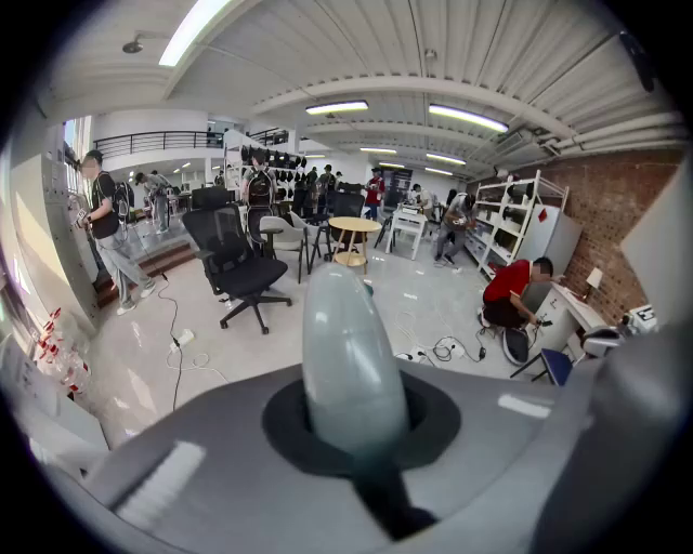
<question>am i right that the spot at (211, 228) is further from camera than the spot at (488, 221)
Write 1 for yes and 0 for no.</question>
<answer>0</answer>
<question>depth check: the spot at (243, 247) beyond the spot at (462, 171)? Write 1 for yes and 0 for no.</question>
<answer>0</answer>
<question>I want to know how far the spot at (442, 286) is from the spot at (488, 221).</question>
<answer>216 centimetres</answer>
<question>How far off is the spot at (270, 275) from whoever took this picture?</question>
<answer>115 centimetres</answer>
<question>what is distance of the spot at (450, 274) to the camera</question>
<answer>258 centimetres</answer>
